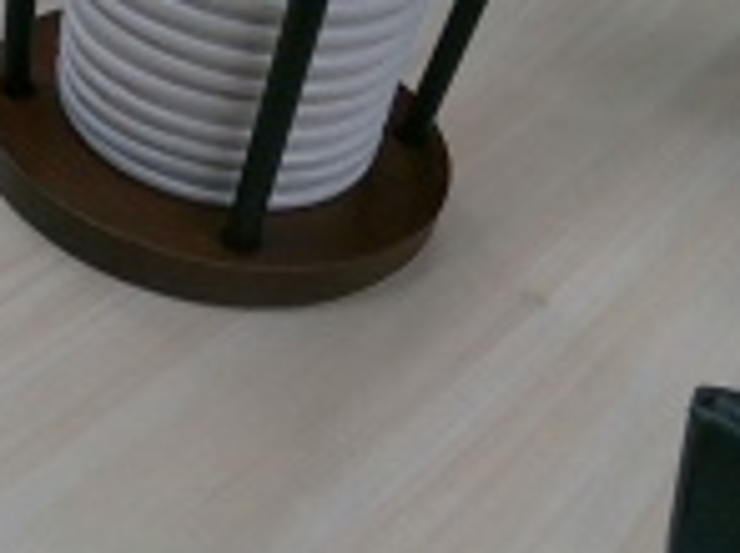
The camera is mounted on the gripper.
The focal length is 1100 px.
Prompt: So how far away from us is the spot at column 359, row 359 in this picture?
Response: That's 0.221 m.

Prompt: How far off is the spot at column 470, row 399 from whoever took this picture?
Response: I'd say 0.222 m.

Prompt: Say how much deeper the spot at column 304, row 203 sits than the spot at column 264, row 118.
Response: That's about 0.034 m.

